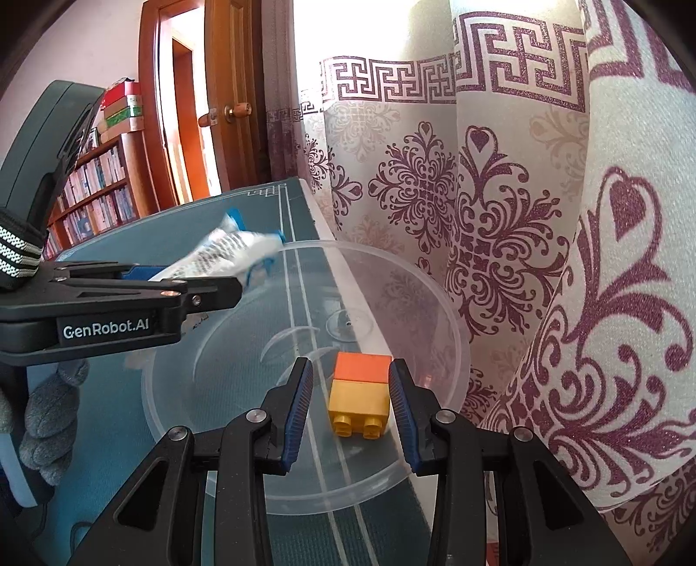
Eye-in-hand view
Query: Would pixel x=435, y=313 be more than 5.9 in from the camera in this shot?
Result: yes
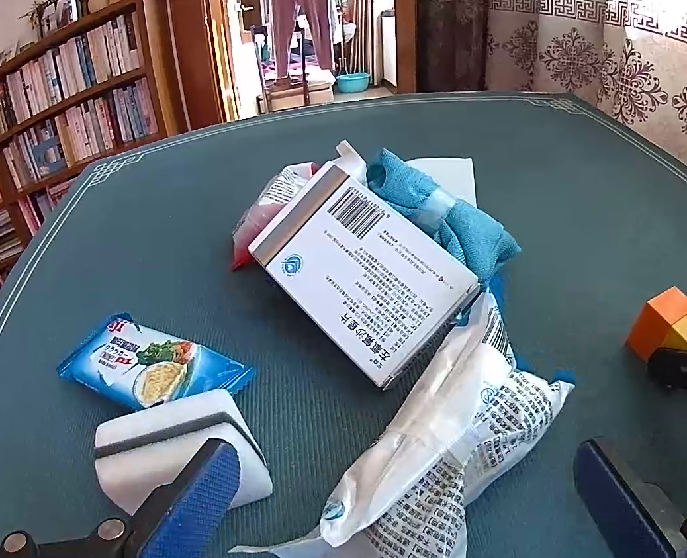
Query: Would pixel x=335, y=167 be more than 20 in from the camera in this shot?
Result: no
